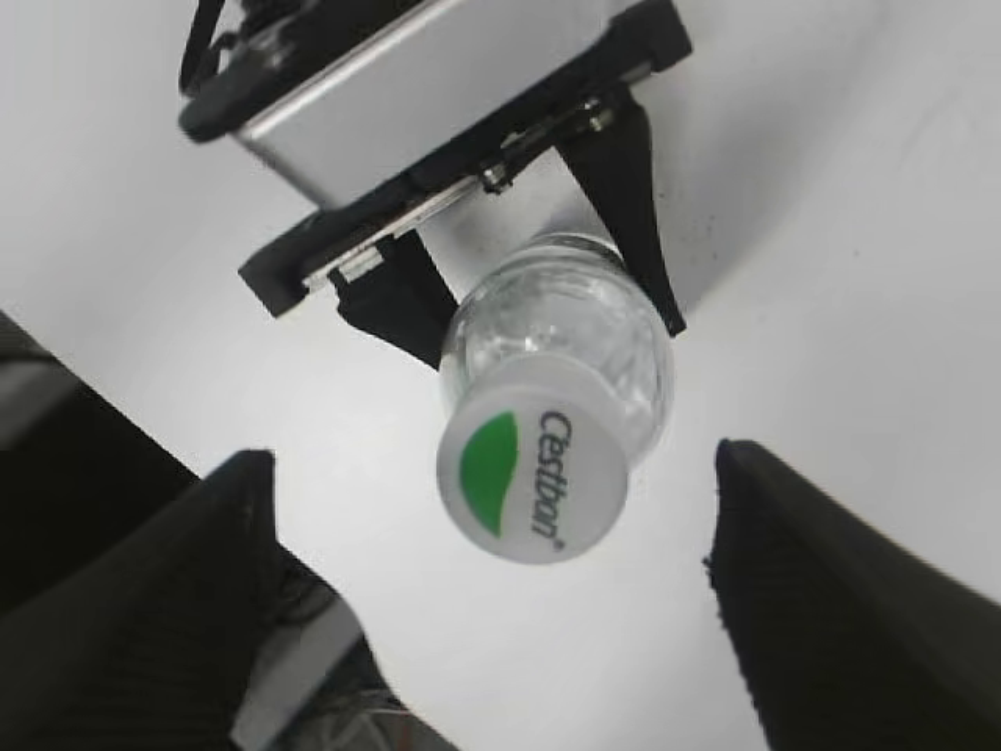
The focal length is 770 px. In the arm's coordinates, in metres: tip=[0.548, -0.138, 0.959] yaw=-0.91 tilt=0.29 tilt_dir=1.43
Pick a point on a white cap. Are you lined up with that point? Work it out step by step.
White cap: at (534, 473)
Where the gripper would land: (497, 507)
Offset right in the image ~ 0.006 m
Offset up in the image ~ 0.006 m
Image right, in the arm's axes = (cos(yaw), sin(yaw)) = (cos(-0.91), sin(-0.91)) = (0.614, -0.790)
Image up, in the arm's axes = (-sin(yaw), cos(yaw)) = (0.790, 0.614)
Move = offset right * image right + offset up * image up = 0.006 * (0.614, -0.790) + 0.006 * (0.790, 0.614) = (0.008, -0.001) m
New position = tip + move = (0.548, -0.138) + (0.008, -0.001) = (0.556, -0.139) m
Length of the move = sqrt(0.008**2 + (-0.001)**2) = 0.008 m
Lined up (within 0.02 m)? 0.008 < 0.02, so yes
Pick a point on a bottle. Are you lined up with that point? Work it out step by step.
Bottle: at (557, 368)
Where the gripper would land: (497, 507)
Offset right in the image ~ 0.008 m
Offset up in the image ~ 0.020 m
Image right, in the arm's axes = (cos(yaw), sin(yaw)) = (cos(-0.91), sin(-0.91)) = (0.614, -0.790)
Image up, in the arm's axes = (-sin(yaw), cos(yaw)) = (0.790, 0.614)
Move = offset right * image right + offset up * image up = 0.008 * (0.614, -0.790) + 0.020 * (0.790, 0.614) = (0.021, 0.006) m
New position = tip + move = (0.548, -0.138) + (0.021, 0.006) = (0.569, -0.132) m
Length of the move = sqrt(0.021**2 + 0.006**2) = 0.022 m
Lined up (within 0.02 m)? 0.022 >= 0.02, so no
